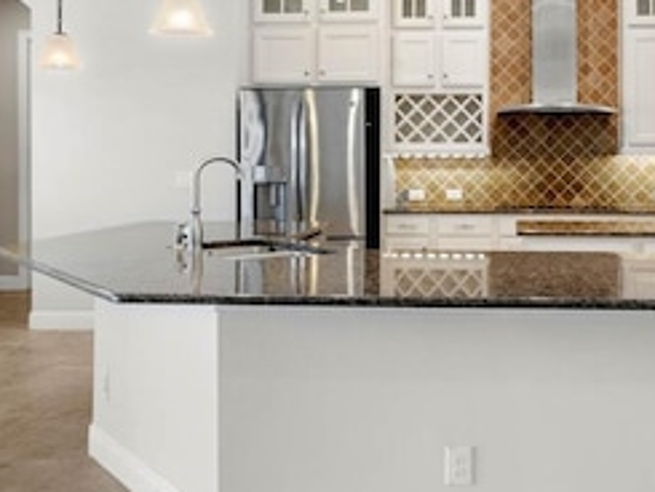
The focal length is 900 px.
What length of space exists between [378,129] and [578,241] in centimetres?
159

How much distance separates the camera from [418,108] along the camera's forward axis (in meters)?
6.52

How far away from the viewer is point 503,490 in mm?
2691

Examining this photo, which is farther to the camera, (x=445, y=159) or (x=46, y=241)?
(x=445, y=159)

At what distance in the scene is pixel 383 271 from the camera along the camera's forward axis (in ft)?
9.51

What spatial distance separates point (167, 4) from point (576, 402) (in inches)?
88.9

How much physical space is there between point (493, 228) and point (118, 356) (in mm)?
3118

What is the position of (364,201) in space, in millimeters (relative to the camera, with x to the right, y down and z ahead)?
(270, -303, 6041)

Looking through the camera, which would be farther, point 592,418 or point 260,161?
point 260,161

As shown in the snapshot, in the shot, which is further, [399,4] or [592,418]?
[399,4]

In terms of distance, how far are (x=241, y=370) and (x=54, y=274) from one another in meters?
0.66

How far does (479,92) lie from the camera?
250 inches

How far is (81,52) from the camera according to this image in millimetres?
6548

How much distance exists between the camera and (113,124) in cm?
653

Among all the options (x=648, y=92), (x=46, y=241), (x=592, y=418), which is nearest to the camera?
(x=592, y=418)

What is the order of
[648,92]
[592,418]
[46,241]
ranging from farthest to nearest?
[648,92] > [46,241] > [592,418]

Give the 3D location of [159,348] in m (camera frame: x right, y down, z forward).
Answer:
(-0.57, 0.35, 3.31)

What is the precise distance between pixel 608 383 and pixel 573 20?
420 cm

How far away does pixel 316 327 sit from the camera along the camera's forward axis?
2764mm

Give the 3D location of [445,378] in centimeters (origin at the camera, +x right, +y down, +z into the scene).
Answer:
(36, 39, 269)

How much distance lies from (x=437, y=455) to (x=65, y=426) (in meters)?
2.30

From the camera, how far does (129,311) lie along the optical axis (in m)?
3.59

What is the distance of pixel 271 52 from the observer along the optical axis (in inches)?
253
